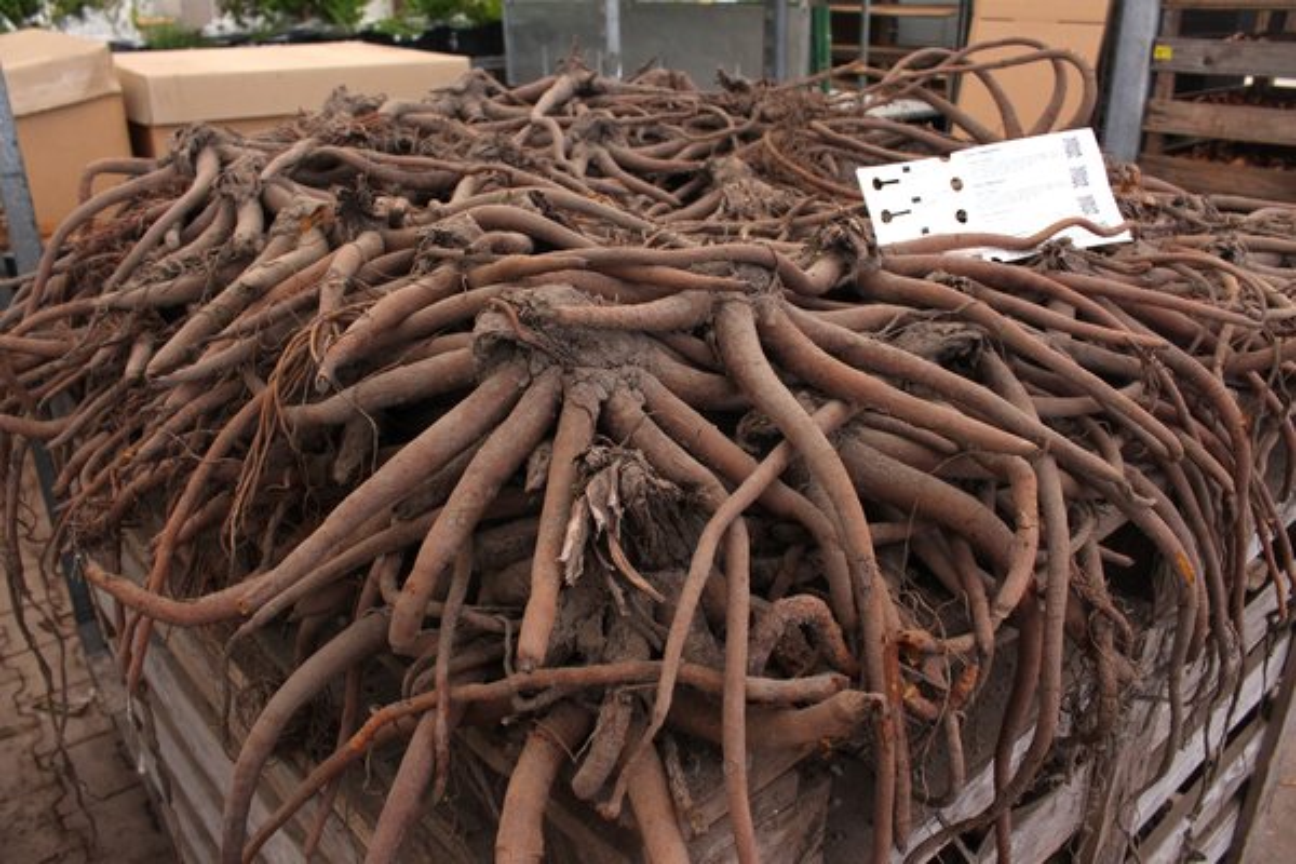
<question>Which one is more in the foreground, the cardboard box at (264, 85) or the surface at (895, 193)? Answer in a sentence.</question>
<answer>It looks like the surface at (895, 193) is nearer.</answer>
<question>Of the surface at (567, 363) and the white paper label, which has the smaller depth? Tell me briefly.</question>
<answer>the surface at (567, 363)</answer>
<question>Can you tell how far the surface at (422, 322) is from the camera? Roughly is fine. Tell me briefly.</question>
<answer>Close to 97 centimetres.</answer>
